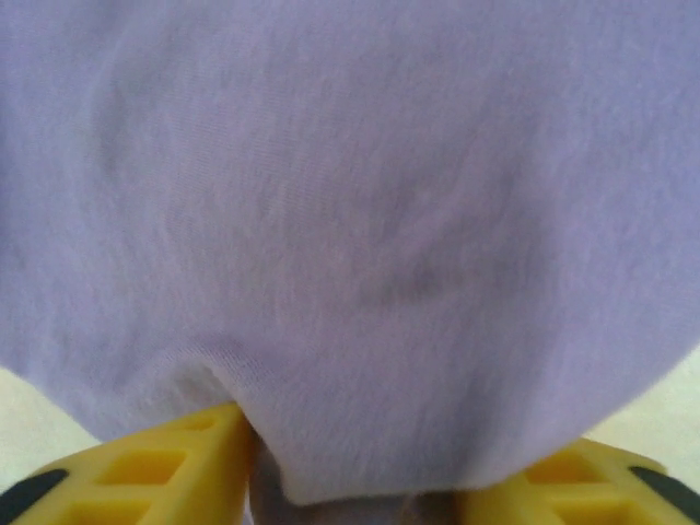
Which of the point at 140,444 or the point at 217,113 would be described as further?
the point at 217,113

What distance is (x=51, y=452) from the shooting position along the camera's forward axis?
0.519 feet

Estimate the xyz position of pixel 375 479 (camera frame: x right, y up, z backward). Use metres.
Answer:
(0.005, -0.035, -0.069)

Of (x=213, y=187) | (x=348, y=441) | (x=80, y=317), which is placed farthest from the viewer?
(x=80, y=317)

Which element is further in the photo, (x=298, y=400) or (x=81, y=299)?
(x=81, y=299)

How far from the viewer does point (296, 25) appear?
0.088 meters

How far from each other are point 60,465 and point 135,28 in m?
0.098

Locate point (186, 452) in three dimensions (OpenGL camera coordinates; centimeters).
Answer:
(-2.5, -3.0, -6.9)

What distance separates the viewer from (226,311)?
0.092 meters

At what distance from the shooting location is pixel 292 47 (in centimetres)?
8.9

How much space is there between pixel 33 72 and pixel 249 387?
0.358ft

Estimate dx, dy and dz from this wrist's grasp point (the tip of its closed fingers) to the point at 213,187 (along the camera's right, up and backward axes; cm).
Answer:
(-2.9, 5.2, -0.1)

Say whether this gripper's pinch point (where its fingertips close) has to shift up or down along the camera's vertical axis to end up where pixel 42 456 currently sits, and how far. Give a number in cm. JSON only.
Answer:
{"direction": "down", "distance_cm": 3.8}

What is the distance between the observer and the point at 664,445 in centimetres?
7.6

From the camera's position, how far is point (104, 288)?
112 mm

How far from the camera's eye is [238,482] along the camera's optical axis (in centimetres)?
8.5

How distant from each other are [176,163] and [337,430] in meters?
0.070

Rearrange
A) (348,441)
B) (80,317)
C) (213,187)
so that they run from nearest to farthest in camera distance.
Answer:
1. (348,441)
2. (213,187)
3. (80,317)

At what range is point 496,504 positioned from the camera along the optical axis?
6.4cm

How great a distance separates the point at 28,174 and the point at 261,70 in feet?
0.261

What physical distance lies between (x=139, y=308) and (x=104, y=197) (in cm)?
3.1

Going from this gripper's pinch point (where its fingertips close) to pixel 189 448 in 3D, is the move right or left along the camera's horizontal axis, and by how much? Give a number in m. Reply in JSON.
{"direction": "left", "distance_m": 0.026}

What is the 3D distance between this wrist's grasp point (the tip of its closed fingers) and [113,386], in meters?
0.061

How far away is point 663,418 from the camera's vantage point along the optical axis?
7.5 cm

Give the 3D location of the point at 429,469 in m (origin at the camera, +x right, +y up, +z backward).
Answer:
(0.013, -0.032, -0.066)

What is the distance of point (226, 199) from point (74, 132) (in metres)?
0.056

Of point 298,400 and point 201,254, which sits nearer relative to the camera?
point 298,400
